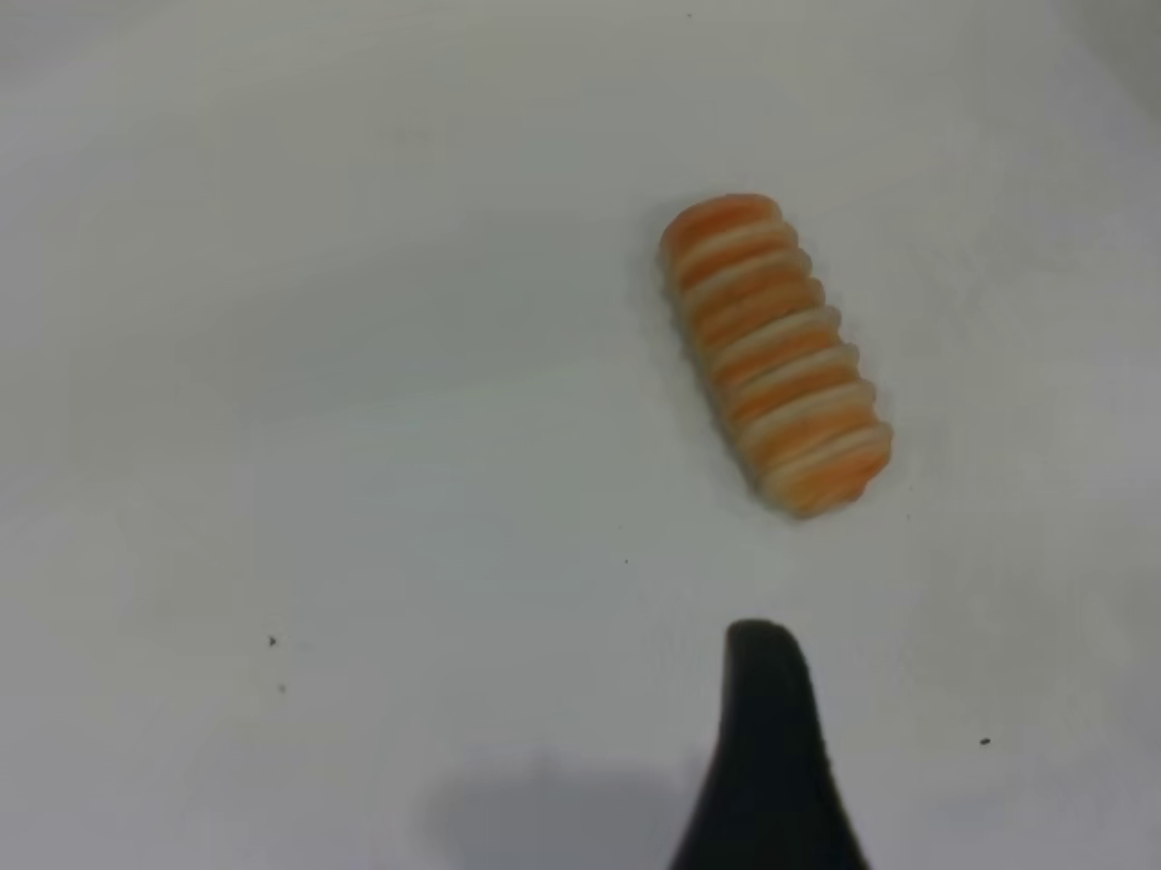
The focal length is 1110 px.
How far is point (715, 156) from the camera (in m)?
0.532
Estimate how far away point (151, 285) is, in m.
0.517
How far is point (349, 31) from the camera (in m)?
0.553
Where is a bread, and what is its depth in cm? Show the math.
Location: (791, 397)
Edge pixels: (702, 204), (844, 502)
Span in pixels = sqrt((844 - 702)^2 + (502 - 204)^2) = 330 px
Real span ≈ 14.5 cm
Depth = focal length * real span / span in pixels = 1110 * 14.5 / 330 = 48.8 cm
